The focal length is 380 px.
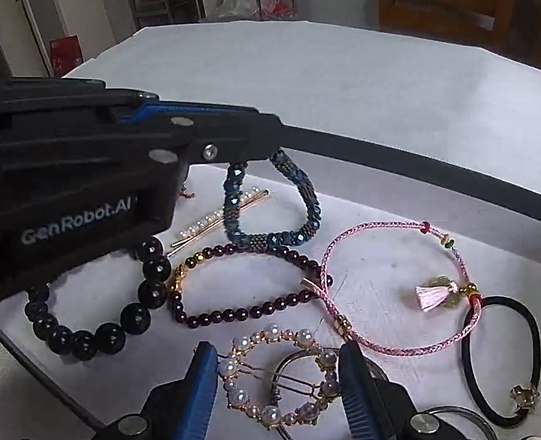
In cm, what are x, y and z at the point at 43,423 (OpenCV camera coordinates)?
(-10.8, 9.2, 13.6)

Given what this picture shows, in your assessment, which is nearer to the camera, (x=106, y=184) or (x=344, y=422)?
(x=106, y=184)

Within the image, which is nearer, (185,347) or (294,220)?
(185,347)

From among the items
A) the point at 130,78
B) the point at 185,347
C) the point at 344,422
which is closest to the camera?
the point at 344,422

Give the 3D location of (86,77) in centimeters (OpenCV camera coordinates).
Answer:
(-25.3, -20.3, 46.0)

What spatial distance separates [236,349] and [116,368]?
0.219 feet

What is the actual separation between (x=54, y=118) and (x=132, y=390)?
0.371 feet

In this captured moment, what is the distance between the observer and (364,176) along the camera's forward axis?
19.7cm

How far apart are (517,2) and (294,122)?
3.055ft

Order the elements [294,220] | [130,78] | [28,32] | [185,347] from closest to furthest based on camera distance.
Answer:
[185,347] < [294,220] < [130,78] < [28,32]

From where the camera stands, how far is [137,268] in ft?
0.638

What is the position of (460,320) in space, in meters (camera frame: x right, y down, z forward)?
(0.085, 0.043, 0.150)

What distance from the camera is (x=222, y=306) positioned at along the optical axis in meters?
0.171

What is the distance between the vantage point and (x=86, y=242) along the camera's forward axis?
0.070 metres

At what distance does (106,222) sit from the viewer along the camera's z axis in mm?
73

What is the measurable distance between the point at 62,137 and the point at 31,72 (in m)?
3.570

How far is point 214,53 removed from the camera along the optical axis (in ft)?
1.409

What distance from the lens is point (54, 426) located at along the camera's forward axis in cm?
13.5

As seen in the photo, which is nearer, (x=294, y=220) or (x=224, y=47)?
(x=294, y=220)

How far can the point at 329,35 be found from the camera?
437 millimetres

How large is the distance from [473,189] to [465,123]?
0.131 m

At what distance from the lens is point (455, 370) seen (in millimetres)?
134

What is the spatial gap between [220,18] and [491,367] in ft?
3.721
